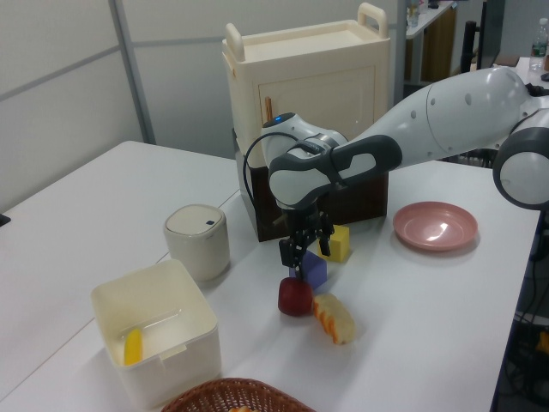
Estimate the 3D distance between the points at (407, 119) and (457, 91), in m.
0.081
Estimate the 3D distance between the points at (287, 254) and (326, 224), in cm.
12.9
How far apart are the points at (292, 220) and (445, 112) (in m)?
0.422
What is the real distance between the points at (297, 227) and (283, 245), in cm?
4.8
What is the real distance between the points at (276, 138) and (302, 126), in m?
0.052
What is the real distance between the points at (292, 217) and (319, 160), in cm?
24.3
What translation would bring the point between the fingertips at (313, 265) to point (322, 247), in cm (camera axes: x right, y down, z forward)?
2.1, -3.8, 2.0
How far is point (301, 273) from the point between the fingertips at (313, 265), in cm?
5.3
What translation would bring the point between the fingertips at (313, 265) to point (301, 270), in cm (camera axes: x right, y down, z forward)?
-2.9, 0.6, -4.5
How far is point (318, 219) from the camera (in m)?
1.073
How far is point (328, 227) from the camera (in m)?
1.142
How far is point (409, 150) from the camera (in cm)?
76.4
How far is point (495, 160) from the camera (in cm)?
65.7
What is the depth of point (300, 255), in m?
1.084
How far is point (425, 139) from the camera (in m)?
0.747
